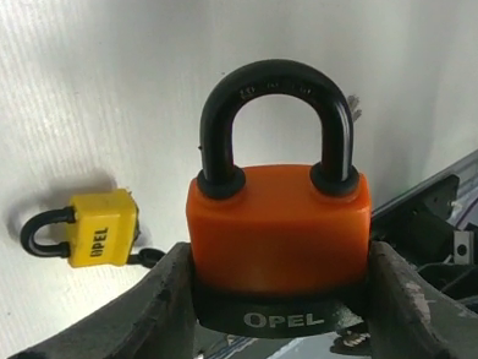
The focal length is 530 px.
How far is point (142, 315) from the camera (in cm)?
9.0
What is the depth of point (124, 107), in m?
0.320
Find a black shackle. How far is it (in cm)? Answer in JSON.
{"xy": [270, 77], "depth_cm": 10.2}
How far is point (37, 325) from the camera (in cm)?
35.0
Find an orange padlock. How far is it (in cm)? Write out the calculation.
Position in the image: (278, 216)
Opposite edges: (188, 199), (369, 199)
Size in the image = 369 − 188 = 181 px
Real size ≈ 4.0 cm
Depth = focal length × real size ÷ size in the image = 530 × 4.0 ÷ 181 = 11.7 cm
